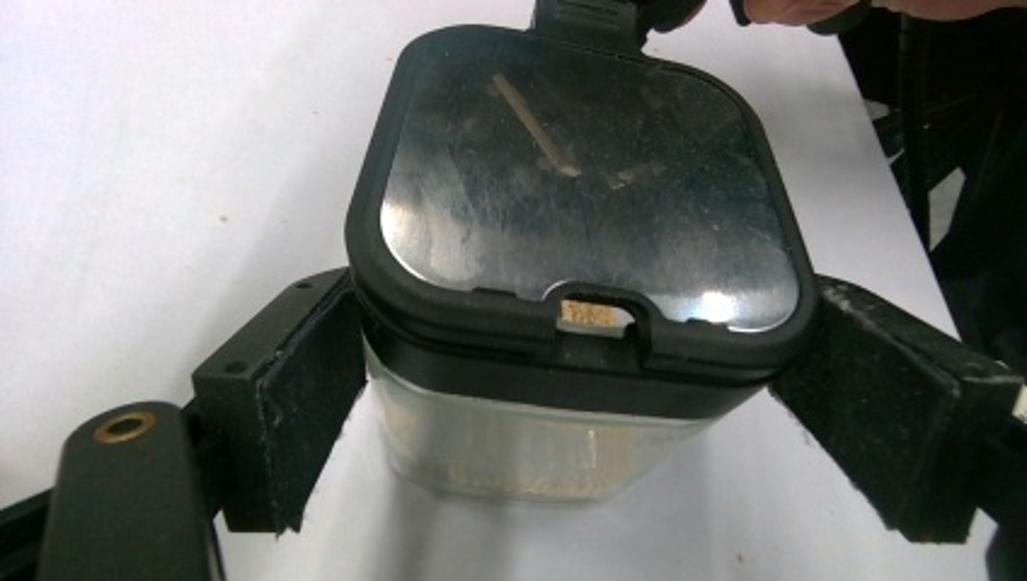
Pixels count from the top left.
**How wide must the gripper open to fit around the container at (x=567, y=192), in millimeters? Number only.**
66

